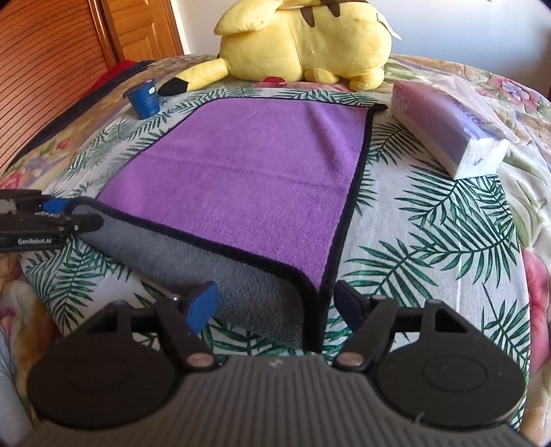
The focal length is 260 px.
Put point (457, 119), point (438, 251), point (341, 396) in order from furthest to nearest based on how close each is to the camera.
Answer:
point (457, 119) > point (438, 251) > point (341, 396)

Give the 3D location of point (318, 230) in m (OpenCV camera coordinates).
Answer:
(0.032, 0.004, 0.199)

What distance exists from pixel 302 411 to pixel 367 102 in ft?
1.343

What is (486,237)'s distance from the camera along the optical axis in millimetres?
176

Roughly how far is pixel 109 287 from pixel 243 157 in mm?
192

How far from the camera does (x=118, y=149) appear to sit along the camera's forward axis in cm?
35.7

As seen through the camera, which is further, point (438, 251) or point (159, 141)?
point (159, 141)

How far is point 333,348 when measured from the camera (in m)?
0.141

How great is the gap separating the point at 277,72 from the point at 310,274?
1.519 feet

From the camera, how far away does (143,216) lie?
0.231 metres

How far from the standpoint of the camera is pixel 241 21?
0.393 m

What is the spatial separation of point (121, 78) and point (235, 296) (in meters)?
0.892

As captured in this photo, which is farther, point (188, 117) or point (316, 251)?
point (188, 117)

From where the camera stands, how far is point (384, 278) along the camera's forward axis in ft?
0.555

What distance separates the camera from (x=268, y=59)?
1.469 ft

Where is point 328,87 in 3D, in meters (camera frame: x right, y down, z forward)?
(0.103, -0.278, 0.451)

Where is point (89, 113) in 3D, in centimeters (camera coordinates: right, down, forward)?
(-52.6, -31.7, 52.0)

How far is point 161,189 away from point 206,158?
0.064 m

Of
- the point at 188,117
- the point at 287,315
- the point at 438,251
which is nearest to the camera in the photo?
the point at 287,315

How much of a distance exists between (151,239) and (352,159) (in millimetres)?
207

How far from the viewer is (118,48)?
0.631 m

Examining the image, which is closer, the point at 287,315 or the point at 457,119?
the point at 287,315

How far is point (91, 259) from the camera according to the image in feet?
0.686
